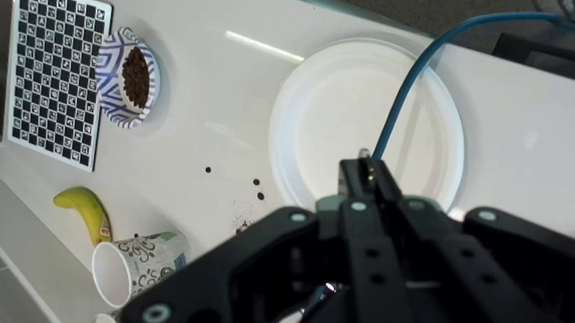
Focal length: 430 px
Camera-wise, the table at (199, 88) or point (485, 140), which is closer?
1. point (485, 140)
2. the table at (199, 88)
1. point (485, 140)
Using depth, how far is the flat checkered board at (53, 75) from the table at (199, 88)?
1. 123 centimeters
2. 18 centimeters
3. 65 centimeters
4. 34 centimeters
4. 34 centimeters
Need depth of the flat checkered board at (53, 75) from the camera.
1. 11 centimeters
2. 20 centimeters
3. 76 centimeters
4. 39 centimeters
3. 76 centimeters
Distance of point (532, 2) from camera < 63 centimeters?
1. Yes
2. No
2. No
I want to know how far the matte white paper plate at (338, 104) is from the camera.
1. 47 centimeters
2. 194 centimeters
3. 96 centimeters
1. 47 centimeters
